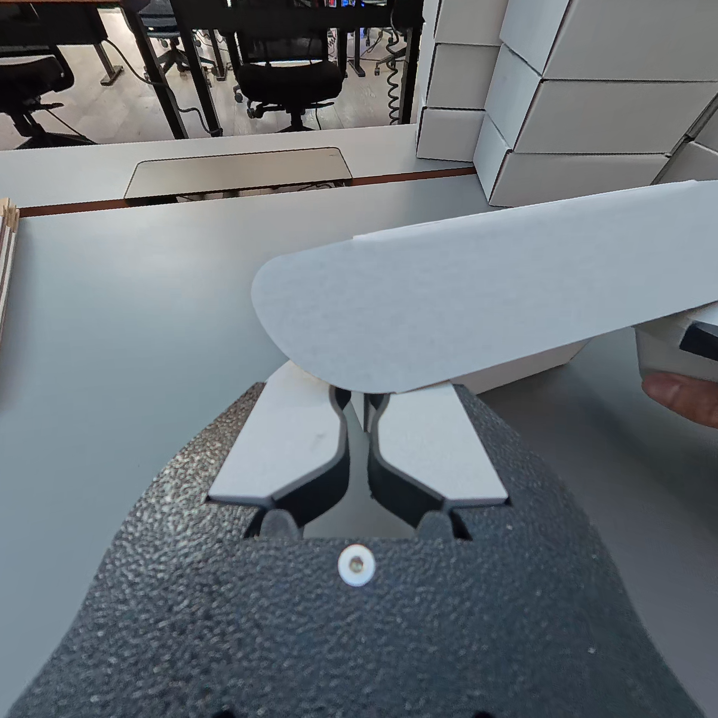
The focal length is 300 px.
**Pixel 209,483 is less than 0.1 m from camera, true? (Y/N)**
Y

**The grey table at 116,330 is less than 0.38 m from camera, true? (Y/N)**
Y

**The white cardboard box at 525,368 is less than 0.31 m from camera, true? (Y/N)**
Y

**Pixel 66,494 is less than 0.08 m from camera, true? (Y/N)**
N

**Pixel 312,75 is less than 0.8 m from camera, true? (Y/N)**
N

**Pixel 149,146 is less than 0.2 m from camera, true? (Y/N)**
N

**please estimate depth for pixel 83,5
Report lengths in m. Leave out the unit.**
0.994

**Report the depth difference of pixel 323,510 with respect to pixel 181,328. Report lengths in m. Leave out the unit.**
-0.150

